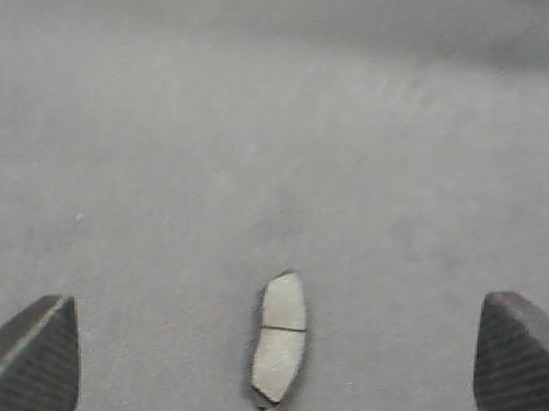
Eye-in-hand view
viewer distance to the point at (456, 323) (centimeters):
53
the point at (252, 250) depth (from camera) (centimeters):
56
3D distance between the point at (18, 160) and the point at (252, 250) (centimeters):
23
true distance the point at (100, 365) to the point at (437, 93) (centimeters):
42
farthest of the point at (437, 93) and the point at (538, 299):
point at (437, 93)
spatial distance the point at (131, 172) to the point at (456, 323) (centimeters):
30
